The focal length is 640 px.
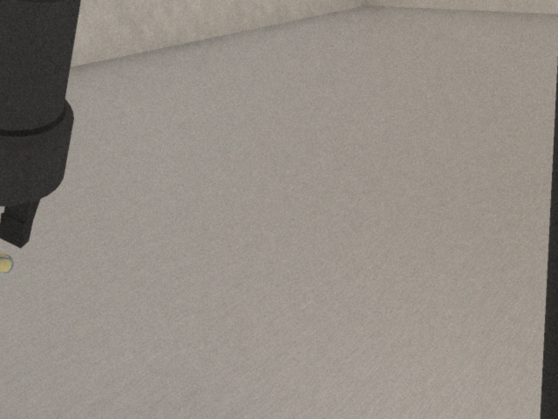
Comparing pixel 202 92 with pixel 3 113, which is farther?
pixel 202 92

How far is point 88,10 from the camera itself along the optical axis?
222.8 centimetres

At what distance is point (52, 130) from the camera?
0.35 m

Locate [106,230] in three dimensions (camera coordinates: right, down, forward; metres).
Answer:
(-0.262, 0.033, 0.980)

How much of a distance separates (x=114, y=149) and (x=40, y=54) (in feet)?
3.49

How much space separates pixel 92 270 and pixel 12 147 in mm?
556

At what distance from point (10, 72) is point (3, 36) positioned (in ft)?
0.06

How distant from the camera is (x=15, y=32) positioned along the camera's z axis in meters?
0.30

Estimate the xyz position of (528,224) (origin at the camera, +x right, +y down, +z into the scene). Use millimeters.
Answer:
(370, 23, 953)

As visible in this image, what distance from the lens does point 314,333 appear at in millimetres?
716

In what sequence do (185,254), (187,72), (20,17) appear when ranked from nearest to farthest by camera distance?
(20,17), (185,254), (187,72)

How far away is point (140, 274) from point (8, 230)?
0.41m

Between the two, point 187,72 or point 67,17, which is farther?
point 187,72

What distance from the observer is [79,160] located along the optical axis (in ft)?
4.25

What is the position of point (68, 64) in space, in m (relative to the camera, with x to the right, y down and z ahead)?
(-0.110, -0.076, 0.337)

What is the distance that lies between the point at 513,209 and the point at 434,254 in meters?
0.21

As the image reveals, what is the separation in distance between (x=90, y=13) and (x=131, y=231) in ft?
4.96

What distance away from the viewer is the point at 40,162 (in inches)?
13.82

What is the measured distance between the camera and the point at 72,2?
310 mm

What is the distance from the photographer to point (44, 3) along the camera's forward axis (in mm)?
295

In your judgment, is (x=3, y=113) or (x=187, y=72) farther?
(x=187, y=72)

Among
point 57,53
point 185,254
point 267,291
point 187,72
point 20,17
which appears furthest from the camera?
point 187,72

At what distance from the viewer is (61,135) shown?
1.165ft
